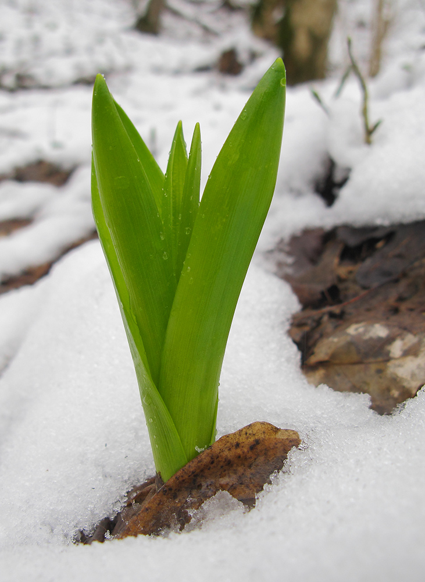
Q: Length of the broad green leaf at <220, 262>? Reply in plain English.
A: Estimated 112 mm.
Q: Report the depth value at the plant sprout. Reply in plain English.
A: Depth: 144 mm.
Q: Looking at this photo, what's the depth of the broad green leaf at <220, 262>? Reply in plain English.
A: About 132 mm.
